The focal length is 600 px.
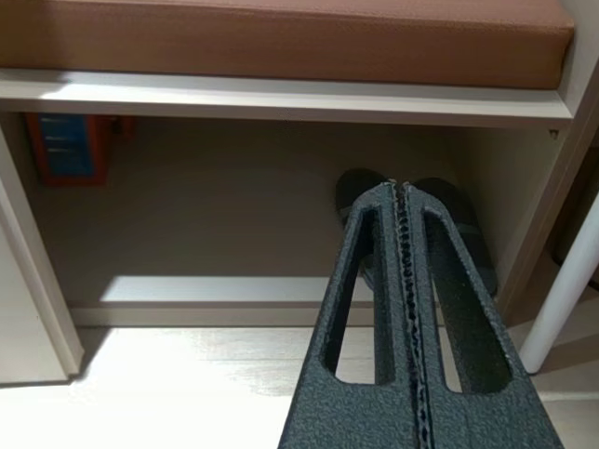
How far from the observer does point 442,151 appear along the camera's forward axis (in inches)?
47.27

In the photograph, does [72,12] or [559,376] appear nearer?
[72,12]

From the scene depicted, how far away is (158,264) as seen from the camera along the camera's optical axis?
0.996 meters

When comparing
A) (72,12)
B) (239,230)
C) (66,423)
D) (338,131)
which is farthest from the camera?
(338,131)

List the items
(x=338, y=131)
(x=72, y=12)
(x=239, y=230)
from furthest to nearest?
(x=338, y=131) > (x=239, y=230) > (x=72, y=12)

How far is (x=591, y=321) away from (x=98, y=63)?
0.873 metres

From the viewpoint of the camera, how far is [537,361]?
89.3 cm

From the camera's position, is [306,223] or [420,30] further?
[306,223]

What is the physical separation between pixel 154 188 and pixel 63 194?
158 millimetres

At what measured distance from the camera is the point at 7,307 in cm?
77.2

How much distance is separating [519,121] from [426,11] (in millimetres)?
172

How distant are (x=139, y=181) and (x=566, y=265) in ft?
2.453

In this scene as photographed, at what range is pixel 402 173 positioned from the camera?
1.149 metres

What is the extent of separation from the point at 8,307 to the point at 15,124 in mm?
362

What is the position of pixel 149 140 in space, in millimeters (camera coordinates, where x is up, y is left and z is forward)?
(163, 292, 1197)

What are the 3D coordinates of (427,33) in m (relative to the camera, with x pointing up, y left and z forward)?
(0.221, -0.149, 0.690)

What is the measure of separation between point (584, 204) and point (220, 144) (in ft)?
2.231

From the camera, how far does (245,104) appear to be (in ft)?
2.261

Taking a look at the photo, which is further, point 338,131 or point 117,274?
point 338,131

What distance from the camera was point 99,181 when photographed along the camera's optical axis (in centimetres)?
110.9

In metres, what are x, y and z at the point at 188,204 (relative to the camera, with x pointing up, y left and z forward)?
(0.034, 0.197, 1.086)

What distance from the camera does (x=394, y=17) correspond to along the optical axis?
680 millimetres

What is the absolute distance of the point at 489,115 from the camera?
70.3 centimetres
